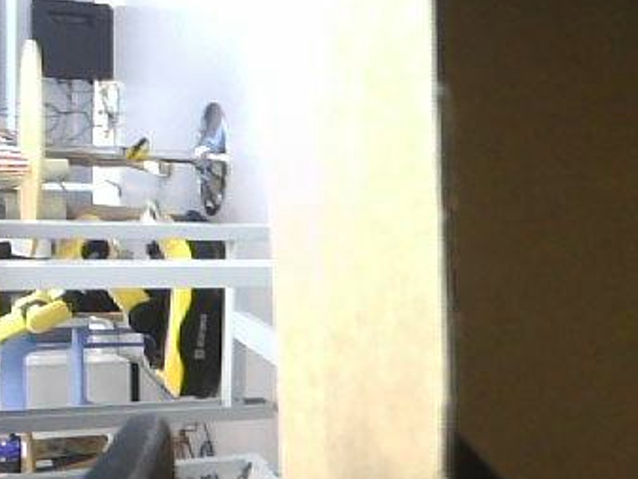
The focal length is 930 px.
Looking at the surface at column 97, row 55 and the surface at column 146, row 74, what sits nearer the lens is the surface at column 146, row 74.
Measured from the camera, the closer of the surface at column 67, row 354 and the surface at column 243, row 220 is the surface at column 243, row 220.
In camera coordinates, the surface at column 188, row 194 has a depth of 4.1 metres.
